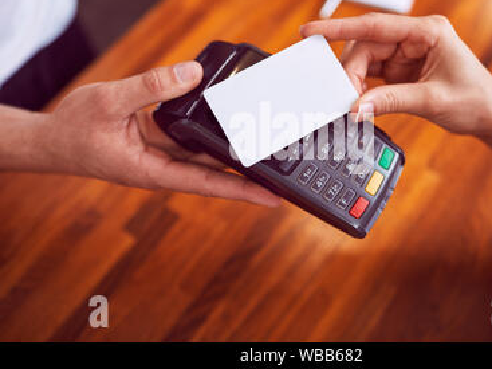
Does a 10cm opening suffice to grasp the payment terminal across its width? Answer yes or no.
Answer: yes
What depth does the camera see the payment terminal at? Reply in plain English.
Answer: Roughly 36.6cm.
